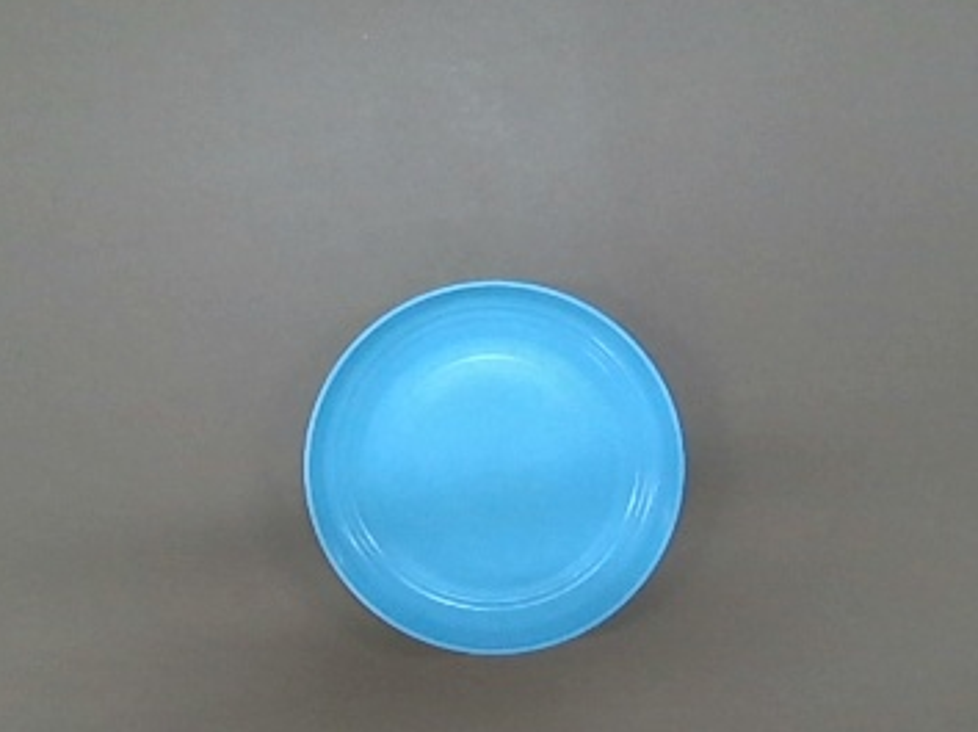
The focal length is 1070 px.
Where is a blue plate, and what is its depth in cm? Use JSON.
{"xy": [495, 437], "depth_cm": 57.2}
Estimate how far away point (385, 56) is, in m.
0.555
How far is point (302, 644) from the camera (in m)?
0.590
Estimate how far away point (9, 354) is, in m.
0.574
